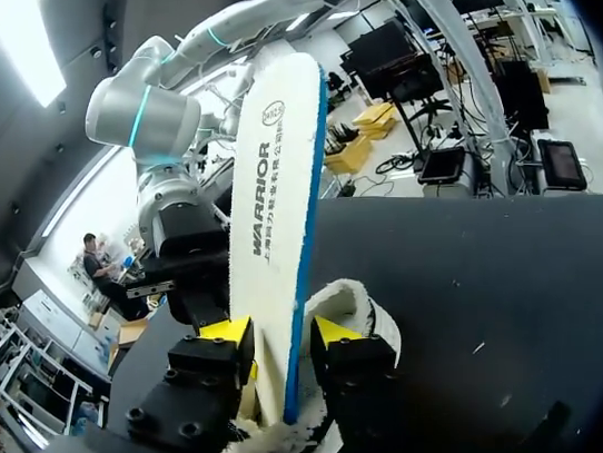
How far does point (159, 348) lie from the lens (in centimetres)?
36.2

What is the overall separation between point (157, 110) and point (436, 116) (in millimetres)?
2422

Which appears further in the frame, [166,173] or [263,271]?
[166,173]

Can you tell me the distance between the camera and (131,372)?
0.362 metres

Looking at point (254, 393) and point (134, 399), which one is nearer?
point (254, 393)

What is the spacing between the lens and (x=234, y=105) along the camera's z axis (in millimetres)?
1233

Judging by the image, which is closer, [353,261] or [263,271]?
[263,271]

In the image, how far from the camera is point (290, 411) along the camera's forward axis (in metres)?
0.084

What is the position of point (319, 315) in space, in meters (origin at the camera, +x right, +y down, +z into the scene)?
(0.014, 0.063, 0.160)

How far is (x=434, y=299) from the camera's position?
0.151 metres

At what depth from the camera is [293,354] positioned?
3.39 inches

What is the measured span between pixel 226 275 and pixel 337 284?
0.087m

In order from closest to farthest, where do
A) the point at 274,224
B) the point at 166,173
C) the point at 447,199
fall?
the point at 274,224 → the point at 447,199 → the point at 166,173

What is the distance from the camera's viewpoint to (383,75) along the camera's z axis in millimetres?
1199

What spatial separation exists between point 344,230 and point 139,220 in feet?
0.799

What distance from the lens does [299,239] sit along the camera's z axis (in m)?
0.084

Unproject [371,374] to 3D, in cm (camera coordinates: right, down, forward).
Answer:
(2.6, 5.2, 6.9)

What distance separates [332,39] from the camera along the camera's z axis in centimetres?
511.0

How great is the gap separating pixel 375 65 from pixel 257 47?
5.028 m

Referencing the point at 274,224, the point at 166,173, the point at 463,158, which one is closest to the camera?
the point at 274,224

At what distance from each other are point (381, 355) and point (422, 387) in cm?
8.3

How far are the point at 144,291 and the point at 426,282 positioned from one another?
0.729 feet

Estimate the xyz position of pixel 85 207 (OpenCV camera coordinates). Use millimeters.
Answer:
(-4000, -400, 2985)
